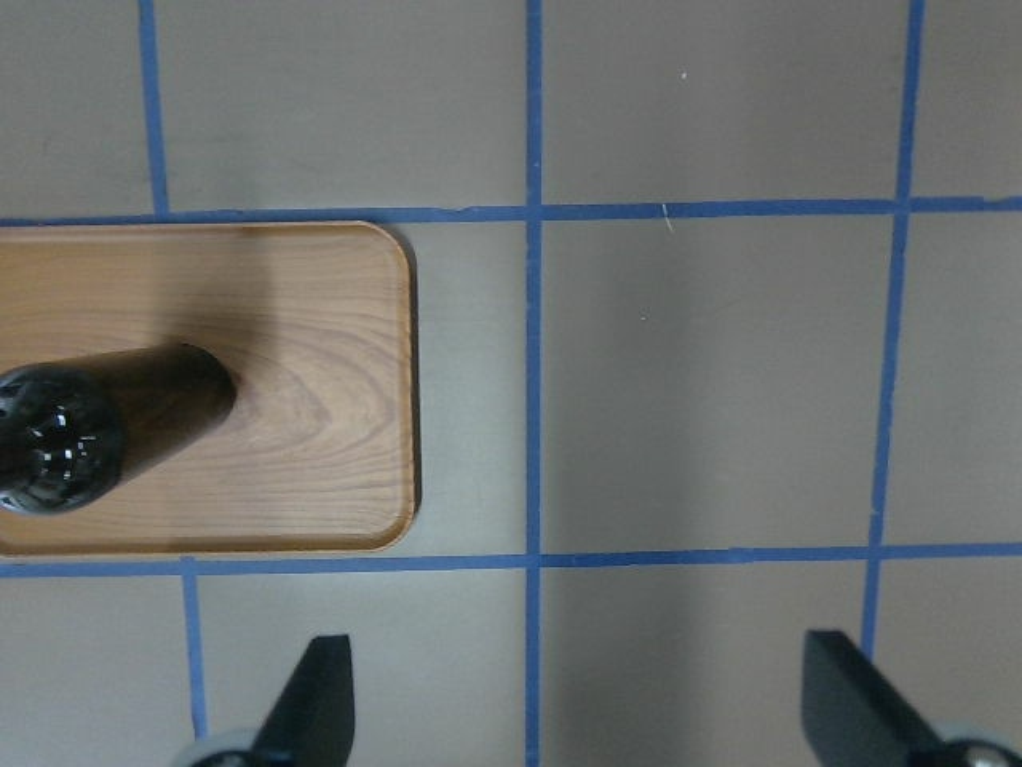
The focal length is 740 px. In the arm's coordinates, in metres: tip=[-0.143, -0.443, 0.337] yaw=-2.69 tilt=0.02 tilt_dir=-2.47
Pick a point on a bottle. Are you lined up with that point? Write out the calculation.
Bottle: pixel (98, 441)
Spot straight below the gripper: (526, 414)
Error right in the picture ≈ -0.204 m
Error up in the picture ≈ 0.017 m (measured in the arm's xy plane; from this camera angle, the point appears below the landing spot)
Picture right, in the arm's axes = (cos(yaw), sin(yaw)) = (cos(-2.69), sin(-2.69)) = (-0.900, -0.436)
Picture up, in the arm's axes = (-sin(yaw), cos(yaw)) = (0.436, -0.900)
Move = error right × picture right + error up × picture up = -0.204 × (-0.900, -0.436) + 0.017 × (0.436, -0.900) = (0.191, 0.074) m
New position = tip + move = (-0.143, -0.443) + (0.191, 0.074) = (0.048, -0.369) m
Length of the move = √(0.191² + 0.074²) = 0.205 m
Lined up (within 0.02 m)? 0.205 ≥ 0.02, so no
